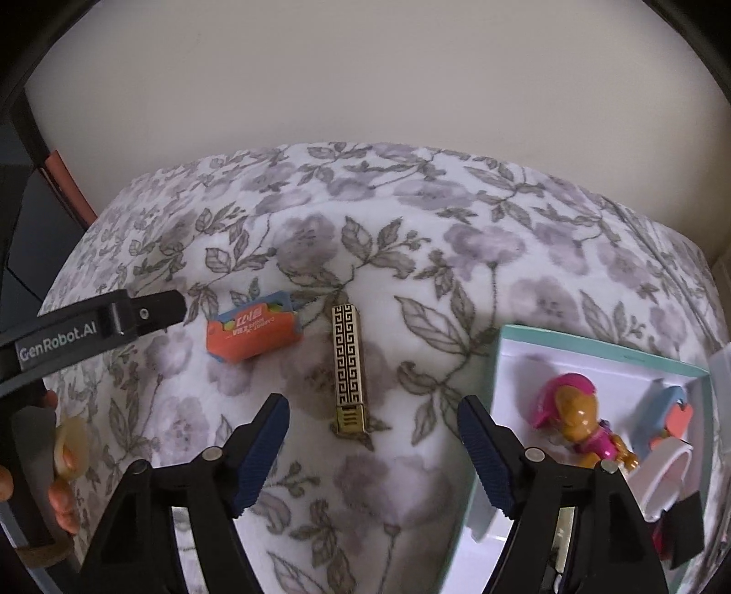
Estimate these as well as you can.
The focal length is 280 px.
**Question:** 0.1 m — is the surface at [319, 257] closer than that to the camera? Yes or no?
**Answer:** No.

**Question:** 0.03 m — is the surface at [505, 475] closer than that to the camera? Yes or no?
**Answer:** No.

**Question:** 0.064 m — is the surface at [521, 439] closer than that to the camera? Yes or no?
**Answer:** No.

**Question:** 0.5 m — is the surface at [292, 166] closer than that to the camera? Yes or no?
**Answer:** Yes.

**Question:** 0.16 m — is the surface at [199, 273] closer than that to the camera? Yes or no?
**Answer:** No.

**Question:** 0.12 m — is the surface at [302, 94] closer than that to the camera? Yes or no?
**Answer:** No.

